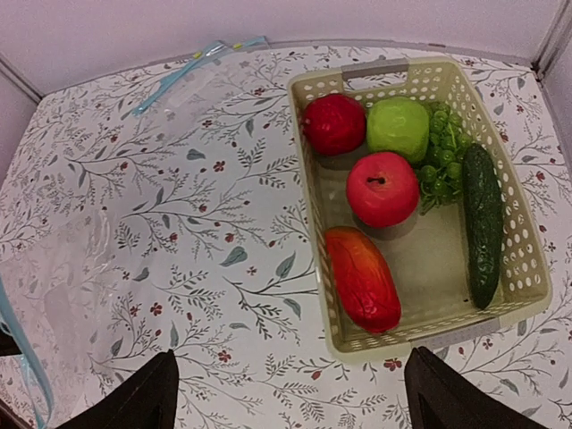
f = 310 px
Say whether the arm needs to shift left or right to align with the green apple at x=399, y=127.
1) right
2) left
1
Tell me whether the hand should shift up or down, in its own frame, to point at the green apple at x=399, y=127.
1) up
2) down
1
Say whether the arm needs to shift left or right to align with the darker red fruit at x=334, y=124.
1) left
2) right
2
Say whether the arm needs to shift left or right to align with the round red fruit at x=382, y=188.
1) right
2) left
1
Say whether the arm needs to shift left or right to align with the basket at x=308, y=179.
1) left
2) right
2
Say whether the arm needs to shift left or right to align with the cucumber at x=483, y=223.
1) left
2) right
2
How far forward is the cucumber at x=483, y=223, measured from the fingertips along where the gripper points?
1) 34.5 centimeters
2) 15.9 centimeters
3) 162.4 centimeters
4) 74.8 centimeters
2
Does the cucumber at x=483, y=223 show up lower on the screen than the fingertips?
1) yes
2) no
2
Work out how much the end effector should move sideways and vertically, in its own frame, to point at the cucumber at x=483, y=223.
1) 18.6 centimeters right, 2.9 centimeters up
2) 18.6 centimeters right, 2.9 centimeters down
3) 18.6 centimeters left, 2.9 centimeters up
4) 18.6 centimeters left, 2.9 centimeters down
2
